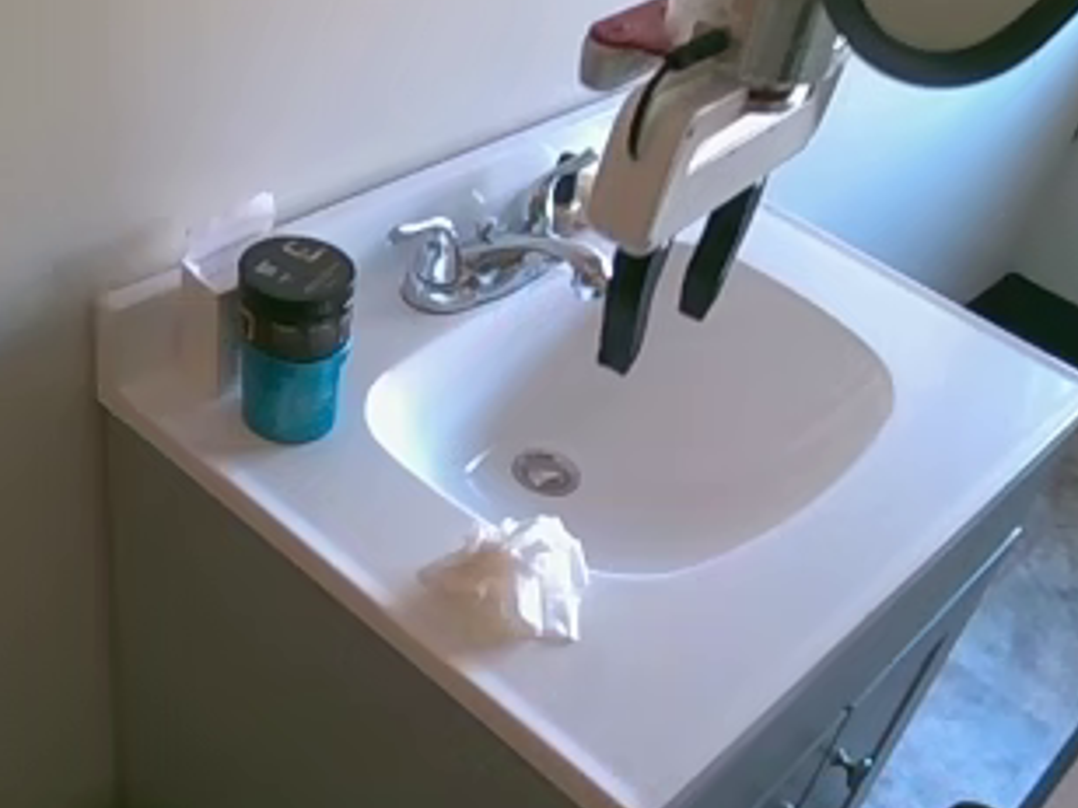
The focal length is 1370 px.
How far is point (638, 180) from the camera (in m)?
0.632
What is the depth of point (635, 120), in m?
0.614
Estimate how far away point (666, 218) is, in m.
0.656
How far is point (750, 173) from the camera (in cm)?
71.9
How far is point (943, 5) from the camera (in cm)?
50.5
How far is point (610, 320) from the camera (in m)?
0.734
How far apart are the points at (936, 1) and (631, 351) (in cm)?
26.8
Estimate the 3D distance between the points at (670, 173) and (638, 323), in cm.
10.8
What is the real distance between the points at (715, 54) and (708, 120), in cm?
3.2
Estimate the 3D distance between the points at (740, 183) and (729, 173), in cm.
2.2
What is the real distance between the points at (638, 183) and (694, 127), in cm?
3.5
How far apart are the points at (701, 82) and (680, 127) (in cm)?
4.0
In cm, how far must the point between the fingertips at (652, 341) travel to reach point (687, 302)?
4.1
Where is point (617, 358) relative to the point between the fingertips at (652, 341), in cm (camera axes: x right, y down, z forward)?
-2.5, 1.4, -4.1
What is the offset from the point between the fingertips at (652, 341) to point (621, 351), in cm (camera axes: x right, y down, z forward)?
-2.4, 1.1, -4.6
